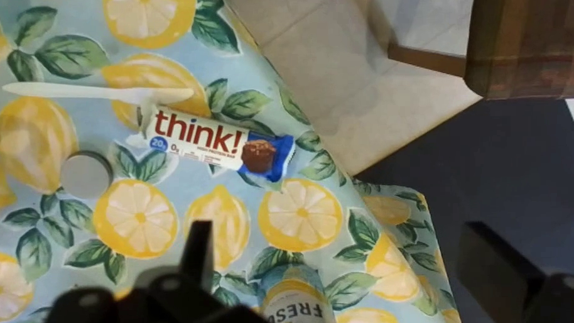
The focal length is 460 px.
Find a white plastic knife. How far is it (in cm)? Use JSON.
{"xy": [99, 91], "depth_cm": 38.2}
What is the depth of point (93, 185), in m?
0.405
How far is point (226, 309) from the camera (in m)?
0.099
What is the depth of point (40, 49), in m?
0.369
